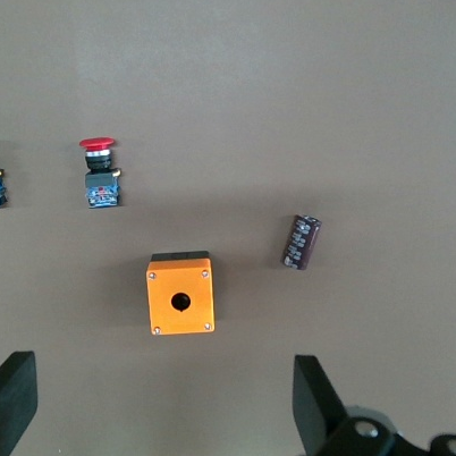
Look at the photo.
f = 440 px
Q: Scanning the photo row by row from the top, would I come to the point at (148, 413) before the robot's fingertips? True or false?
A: False.
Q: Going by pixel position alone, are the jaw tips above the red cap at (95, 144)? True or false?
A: False.
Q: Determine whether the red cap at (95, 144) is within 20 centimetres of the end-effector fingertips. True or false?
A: False.
